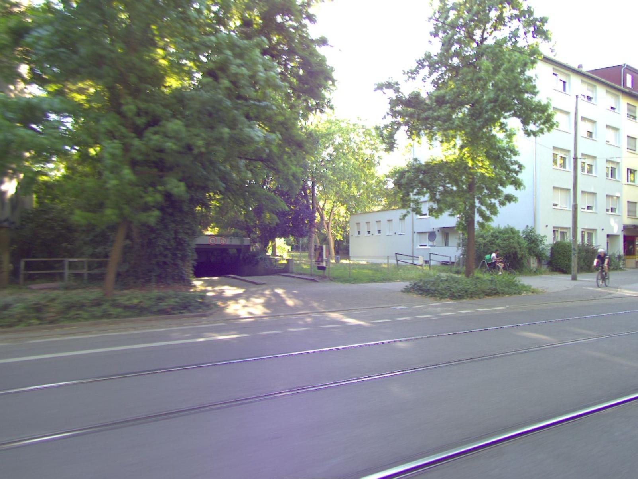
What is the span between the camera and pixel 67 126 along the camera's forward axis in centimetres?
867

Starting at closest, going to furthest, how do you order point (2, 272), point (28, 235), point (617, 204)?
point (2, 272) < point (28, 235) < point (617, 204)

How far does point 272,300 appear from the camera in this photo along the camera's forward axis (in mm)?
12050

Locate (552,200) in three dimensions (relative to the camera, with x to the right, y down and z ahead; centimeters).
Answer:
(1762, -281, 2958)

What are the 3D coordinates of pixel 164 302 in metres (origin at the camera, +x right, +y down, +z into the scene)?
(-3.74, 1.47, 9.53)

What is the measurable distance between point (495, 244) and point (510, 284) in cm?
955

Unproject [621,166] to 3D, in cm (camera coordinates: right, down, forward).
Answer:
(2670, -622, 3457)

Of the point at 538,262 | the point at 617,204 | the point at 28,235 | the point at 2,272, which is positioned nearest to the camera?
the point at 2,272

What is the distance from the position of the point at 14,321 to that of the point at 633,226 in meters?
42.4

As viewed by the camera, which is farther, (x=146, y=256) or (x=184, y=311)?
(x=146, y=256)

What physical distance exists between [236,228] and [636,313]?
24832mm

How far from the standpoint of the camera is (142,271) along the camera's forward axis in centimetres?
1471

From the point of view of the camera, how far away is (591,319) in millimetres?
8506

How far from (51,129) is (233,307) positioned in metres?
5.74

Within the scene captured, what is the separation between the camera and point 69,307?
8.80 meters

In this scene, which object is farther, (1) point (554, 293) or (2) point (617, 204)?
(2) point (617, 204)

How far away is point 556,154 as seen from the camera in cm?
2986

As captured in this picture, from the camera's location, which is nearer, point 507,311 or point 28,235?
point 507,311

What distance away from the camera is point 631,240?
3541 cm

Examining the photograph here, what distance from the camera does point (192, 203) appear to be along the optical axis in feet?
49.1

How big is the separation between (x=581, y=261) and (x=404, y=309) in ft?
78.3

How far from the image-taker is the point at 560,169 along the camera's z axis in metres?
29.4

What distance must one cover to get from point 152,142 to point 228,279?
34.7ft
